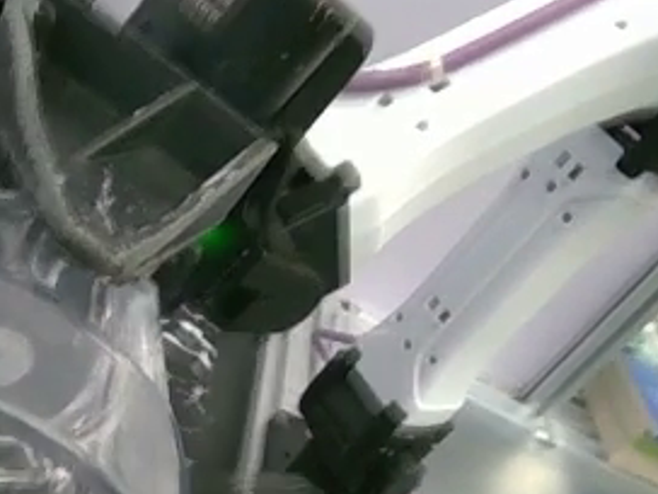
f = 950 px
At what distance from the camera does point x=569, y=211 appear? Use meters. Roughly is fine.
~0.52 meters.
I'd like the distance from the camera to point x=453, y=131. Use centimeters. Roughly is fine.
~39 centimeters.
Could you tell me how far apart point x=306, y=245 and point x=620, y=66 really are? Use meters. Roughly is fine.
~0.16 meters.
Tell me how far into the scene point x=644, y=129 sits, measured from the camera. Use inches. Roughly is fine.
~19 inches.
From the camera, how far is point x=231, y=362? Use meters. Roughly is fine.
~0.79 meters.
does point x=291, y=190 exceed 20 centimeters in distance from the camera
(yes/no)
Yes.
